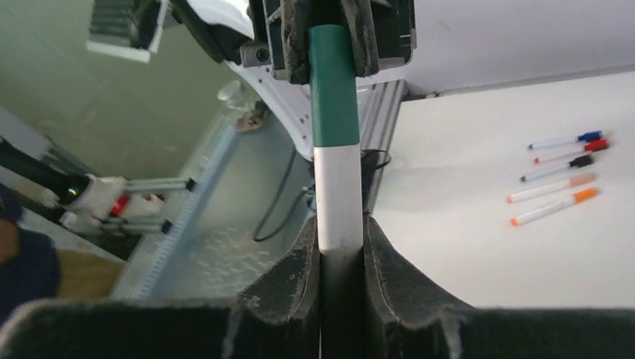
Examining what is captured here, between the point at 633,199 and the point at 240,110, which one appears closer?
the point at 633,199

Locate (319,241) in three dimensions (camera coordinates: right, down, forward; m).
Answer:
(0.001, 0.017, 0.109)

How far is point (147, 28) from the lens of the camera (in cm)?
79.0

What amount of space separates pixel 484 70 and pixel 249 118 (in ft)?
1.918

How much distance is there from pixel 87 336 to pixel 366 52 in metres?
0.090

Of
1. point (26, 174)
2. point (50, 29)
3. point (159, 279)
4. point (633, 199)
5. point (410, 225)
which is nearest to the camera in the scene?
point (633, 199)

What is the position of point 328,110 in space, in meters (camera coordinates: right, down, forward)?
(0.003, -0.018, 0.105)

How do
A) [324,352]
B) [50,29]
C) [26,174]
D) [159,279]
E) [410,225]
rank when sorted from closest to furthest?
1. [324,352]
2. [410,225]
3. [159,279]
4. [26,174]
5. [50,29]

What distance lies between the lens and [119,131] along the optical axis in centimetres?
197.4

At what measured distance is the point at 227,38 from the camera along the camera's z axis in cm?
49.5

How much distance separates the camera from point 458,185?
65.8 centimetres

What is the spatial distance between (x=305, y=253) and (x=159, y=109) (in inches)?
75.39

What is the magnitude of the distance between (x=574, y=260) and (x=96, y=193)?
3.628 feet

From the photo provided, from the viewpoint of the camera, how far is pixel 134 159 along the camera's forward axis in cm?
209.7

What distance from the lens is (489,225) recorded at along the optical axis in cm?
59.0

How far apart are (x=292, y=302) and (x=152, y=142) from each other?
2095 mm

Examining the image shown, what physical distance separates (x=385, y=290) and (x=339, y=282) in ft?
0.084

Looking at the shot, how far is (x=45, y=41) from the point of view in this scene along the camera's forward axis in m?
1.595

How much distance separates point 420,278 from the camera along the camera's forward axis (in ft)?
0.284

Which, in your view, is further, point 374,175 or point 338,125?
point 374,175

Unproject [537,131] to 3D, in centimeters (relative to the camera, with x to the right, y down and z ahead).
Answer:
(37.5, -8.3, 64.7)

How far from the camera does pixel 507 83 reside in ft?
2.592

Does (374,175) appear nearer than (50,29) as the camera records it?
Yes
